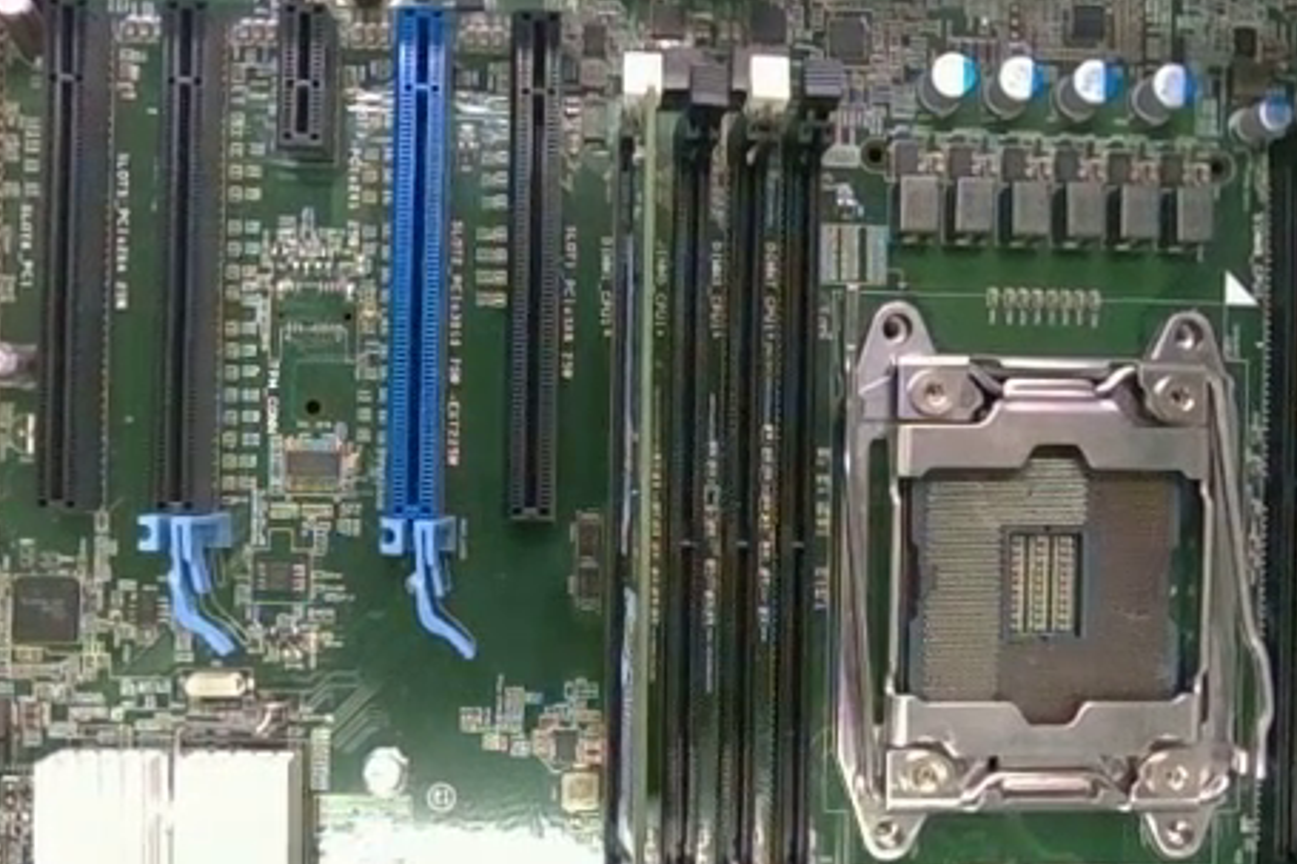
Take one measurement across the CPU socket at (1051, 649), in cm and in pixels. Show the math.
Real span ≈ 8.3 cm
Edge pixels: (1051, 360), (1051, 808)
Span in the image = 808 - 360 = 448 px
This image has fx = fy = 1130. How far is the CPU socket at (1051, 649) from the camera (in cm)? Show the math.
Depth = focal length · real span / span in the image = 1130 · 8.3 / 448 = 20.9 cm
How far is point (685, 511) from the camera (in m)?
0.21
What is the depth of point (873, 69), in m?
0.21
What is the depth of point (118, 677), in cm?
20.3
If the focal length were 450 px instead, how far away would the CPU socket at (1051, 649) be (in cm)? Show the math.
Depth = focal length · real span / span in the image = 450 · 8.3 / 448 = 8.3 cm
